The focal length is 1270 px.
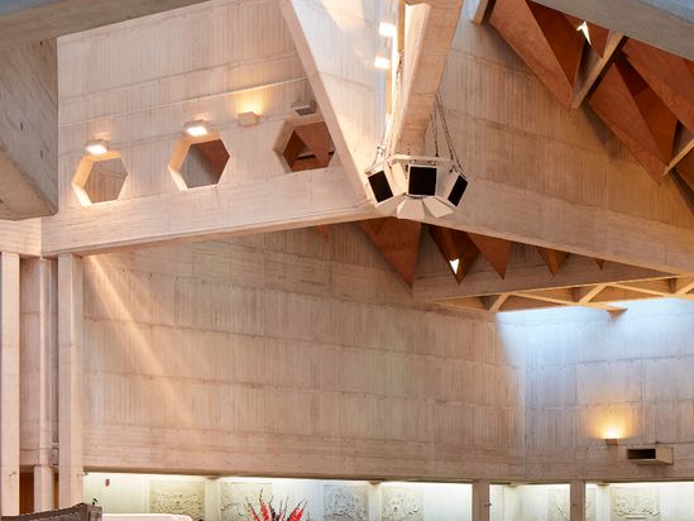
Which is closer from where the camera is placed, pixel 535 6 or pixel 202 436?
pixel 535 6

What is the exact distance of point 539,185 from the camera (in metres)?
21.1

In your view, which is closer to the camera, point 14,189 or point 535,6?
point 14,189

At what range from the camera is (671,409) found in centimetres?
2695

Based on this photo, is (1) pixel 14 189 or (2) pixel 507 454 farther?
(2) pixel 507 454

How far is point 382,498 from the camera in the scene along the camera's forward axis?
90.7 ft

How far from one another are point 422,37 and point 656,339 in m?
14.6

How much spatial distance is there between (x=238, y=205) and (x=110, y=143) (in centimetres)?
318

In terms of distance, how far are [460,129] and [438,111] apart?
0.59m

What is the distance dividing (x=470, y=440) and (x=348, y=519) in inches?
128

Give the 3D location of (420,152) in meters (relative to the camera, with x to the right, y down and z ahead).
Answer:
(1.10, -1.59, 18.93)

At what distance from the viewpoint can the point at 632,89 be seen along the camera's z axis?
20.8 metres

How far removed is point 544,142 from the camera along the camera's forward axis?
70.1 ft

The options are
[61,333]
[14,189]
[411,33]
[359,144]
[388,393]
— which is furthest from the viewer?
[388,393]

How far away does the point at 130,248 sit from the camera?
2234 cm

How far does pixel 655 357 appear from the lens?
27477 millimetres

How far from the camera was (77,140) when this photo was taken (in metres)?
22.9

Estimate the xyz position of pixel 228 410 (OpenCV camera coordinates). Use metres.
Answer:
(-2.27, 2.88, 24.33)

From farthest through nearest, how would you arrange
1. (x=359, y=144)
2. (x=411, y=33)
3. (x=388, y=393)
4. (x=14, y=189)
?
(x=388, y=393) > (x=359, y=144) > (x=411, y=33) > (x=14, y=189)

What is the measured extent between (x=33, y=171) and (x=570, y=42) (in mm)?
13977

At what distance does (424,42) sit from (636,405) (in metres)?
14.8

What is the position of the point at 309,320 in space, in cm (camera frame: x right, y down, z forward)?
(-76, 123, 2585)

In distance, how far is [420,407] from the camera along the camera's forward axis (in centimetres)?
2719
